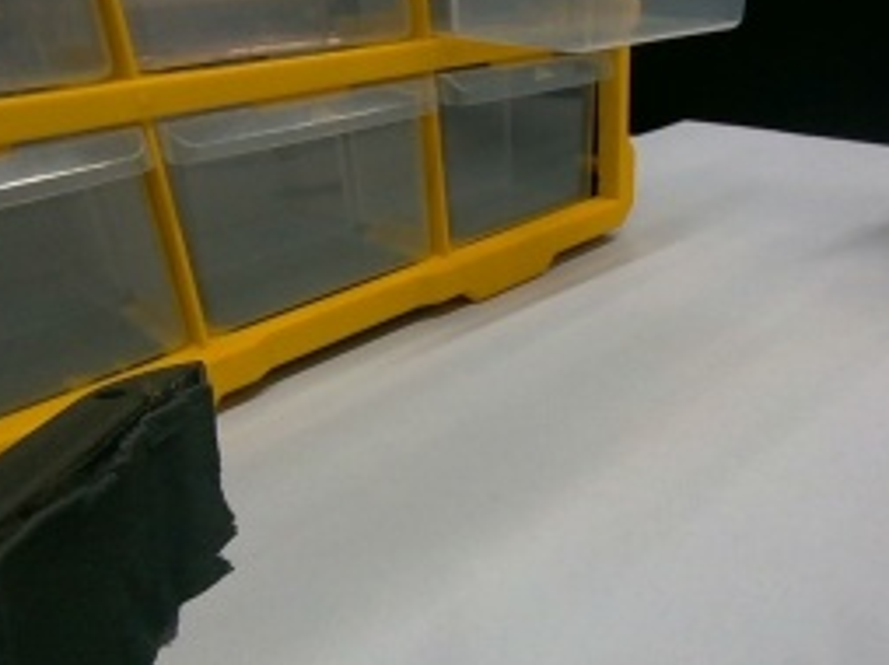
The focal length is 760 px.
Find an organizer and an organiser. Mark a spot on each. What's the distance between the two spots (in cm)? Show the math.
Organizer: pixel (204, 208), depth ~ 27.2 cm
Organiser: pixel (295, 173), depth ~ 29.4 cm
Gap in the image plane ~ 3.2 cm
Depth gap = 29.4 - 27.2 = 2.2 cm
Distance = sqrt(gap in the image plane**2 + depth gap**2) = sqrt(3.2**2 + 2.2**2) = 3.9 cm
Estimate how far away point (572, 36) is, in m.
0.284
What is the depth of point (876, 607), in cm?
19.4
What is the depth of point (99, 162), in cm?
23.3
